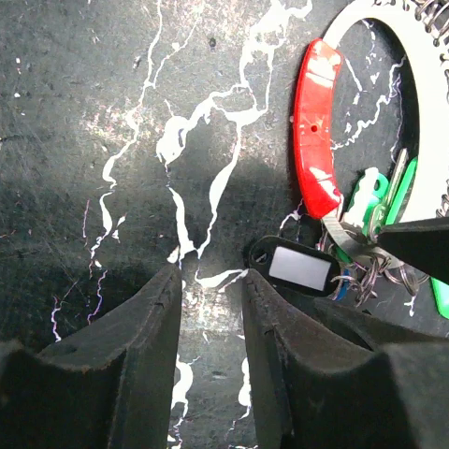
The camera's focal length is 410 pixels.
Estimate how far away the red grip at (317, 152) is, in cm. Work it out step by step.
True size ≈ 8.2 cm
Edge pixels: (317, 218), (318, 39)
Apparent size = sqrt((318 - 317)^2 + (218 - 39)^2) = 179 px
Distance = focal length * true size / apparent size = 410 * 8.2 / 179 = 18.8 cm
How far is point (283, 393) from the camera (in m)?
0.063
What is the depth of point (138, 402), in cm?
7.2
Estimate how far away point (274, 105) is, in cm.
18.4
